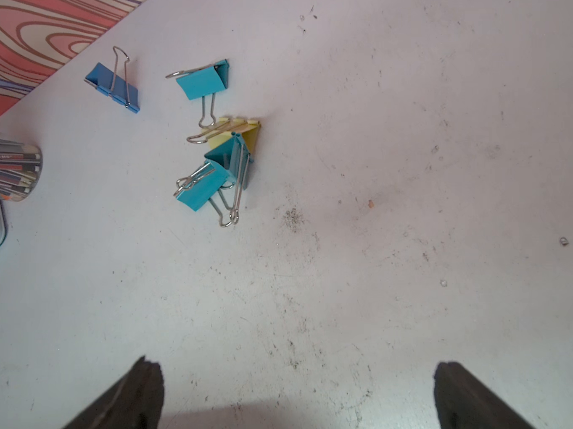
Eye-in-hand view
Camera's view: is leftward or rightward the way to push the teal binder clip at pixel <220, 174> so it ends up touching the blue binder clip at pixel <105, 79>?
=> Leftward.
Would the left arm have the shorter reach to the blue binder clip at pixel <105, 79>, if arms stood at the photo's left and right edges?
=> Yes.
Seen from the wrist camera, if a straight sideways move brings the gripper against the teal binder clip at pixel <220, 174>, which side of the teal binder clip at pixel <220, 174>, right or left, stays untouched?
=> Left.
